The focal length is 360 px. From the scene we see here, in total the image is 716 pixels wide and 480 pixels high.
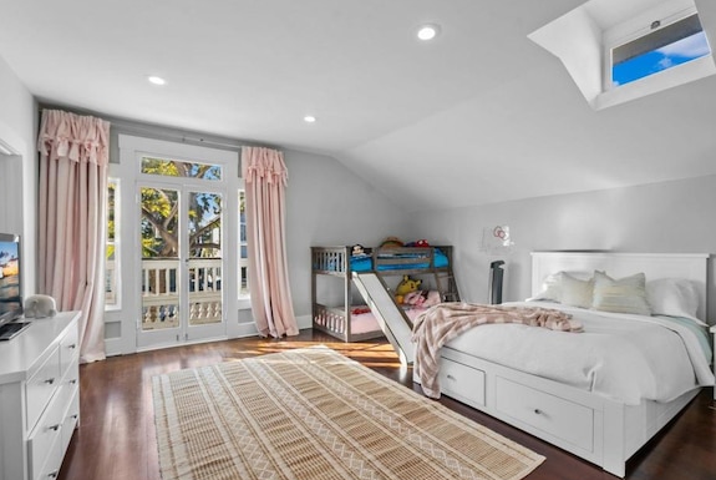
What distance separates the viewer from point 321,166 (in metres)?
5.19

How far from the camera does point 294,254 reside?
4.96 metres

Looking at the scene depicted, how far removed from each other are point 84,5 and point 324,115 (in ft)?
6.52

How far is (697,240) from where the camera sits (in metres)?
2.97

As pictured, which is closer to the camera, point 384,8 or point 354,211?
point 384,8

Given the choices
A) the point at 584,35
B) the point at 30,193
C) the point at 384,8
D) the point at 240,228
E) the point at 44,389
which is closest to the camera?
the point at 44,389

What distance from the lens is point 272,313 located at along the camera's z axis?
180 inches

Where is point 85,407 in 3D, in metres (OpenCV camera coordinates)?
(-1.96, 1.20, 2.64)

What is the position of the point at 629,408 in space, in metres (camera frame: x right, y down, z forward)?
(1.36, 0.84, 1.77)

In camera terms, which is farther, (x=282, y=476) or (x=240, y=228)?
(x=240, y=228)

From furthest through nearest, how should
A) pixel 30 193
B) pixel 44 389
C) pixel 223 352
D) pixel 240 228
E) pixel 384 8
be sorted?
pixel 240 228, pixel 223 352, pixel 30 193, pixel 384 8, pixel 44 389

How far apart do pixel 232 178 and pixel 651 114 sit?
4.20m

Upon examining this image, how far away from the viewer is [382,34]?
2237mm

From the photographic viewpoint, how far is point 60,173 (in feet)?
11.5

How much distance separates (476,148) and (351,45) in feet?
6.46

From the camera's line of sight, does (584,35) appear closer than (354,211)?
Yes

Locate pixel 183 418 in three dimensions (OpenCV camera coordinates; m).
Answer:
(-1.15, 1.18, 2.41)

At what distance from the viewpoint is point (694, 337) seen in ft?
7.84

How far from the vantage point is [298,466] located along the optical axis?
1.86m

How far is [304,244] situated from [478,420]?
3.33 meters

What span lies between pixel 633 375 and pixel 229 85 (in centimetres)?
333

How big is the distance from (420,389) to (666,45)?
300 centimetres

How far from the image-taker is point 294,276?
4.95 meters
